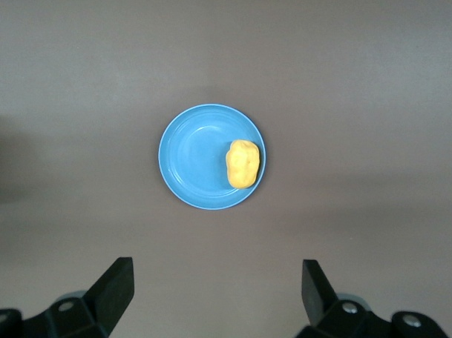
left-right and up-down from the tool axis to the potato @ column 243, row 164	right 21 mm / up 14 mm
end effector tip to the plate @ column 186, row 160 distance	405 mm
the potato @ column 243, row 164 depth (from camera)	508 mm
